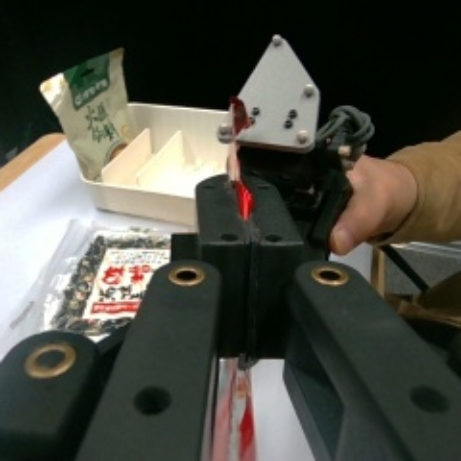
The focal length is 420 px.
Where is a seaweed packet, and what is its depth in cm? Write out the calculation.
Position in the image: (81, 91)
Edge pixels: (78, 63), (121, 149)
Span in pixels = sqrt((121 - 78)^2 + (149 - 63)^2) = 96 px
Actual span: about 12.3 cm
Depth = focal length * actual span / span in pixels = 420 * 12.3 / 96 = 53.8 cm
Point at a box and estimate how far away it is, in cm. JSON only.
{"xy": [175, 154], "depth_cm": 57.7}
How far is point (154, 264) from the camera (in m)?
0.441
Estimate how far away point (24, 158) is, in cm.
70.5
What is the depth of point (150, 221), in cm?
52.0
